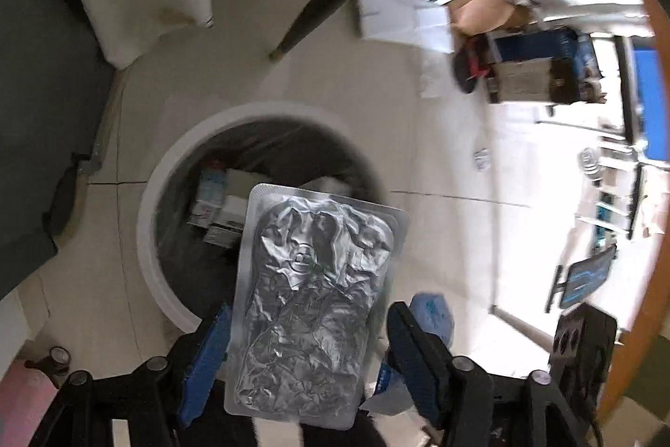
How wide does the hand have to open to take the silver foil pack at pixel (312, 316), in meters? 0.062 m.
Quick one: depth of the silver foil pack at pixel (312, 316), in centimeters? 10.9 cm.
